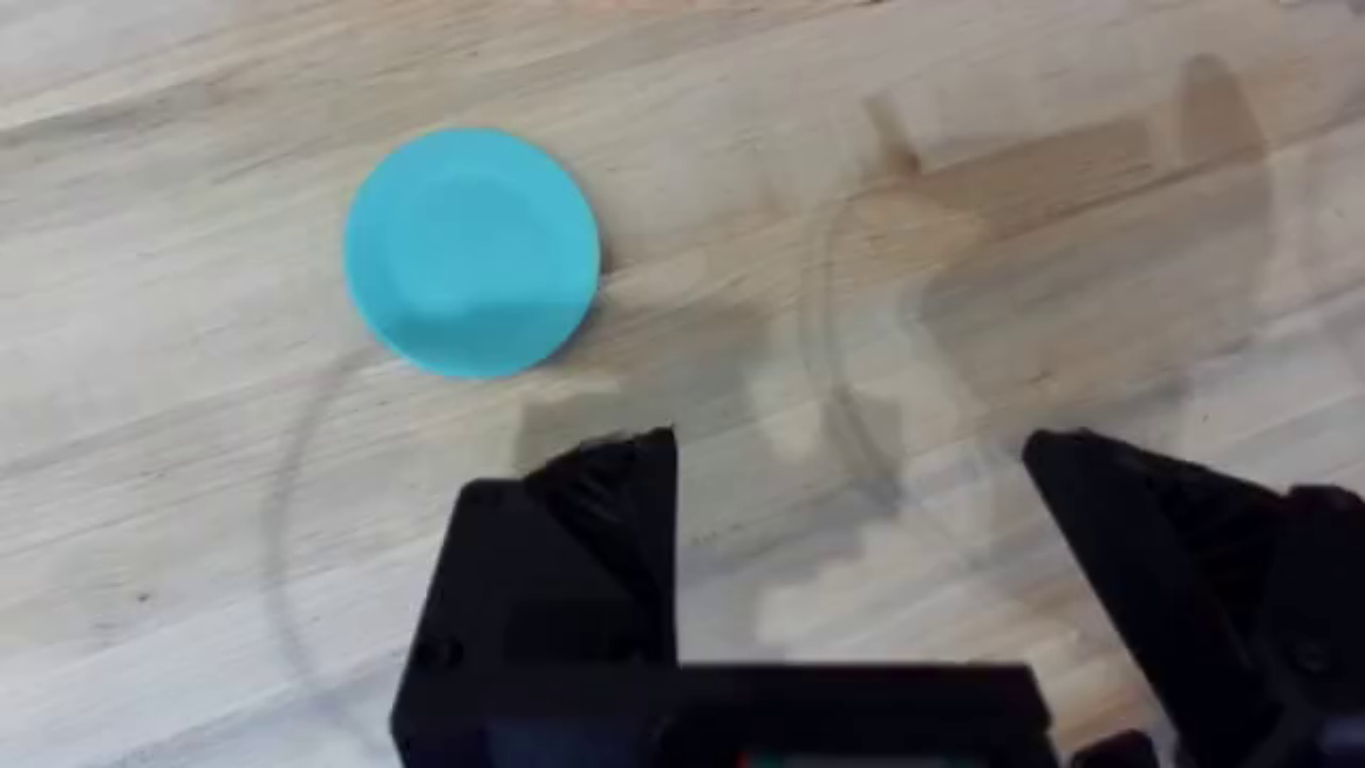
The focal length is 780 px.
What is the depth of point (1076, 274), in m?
0.413
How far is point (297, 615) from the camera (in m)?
0.357
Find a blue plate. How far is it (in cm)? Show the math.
Position in the image: (472, 227)
Opposite edges: (346, 253), (598, 253)
Apparent span = 598 - 346 = 252 px
True span ~ 11.4 cm
Depth = focal length * true span / apparent span = 780 * 11.4 / 252 = 35.3 cm
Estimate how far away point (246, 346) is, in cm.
35.3
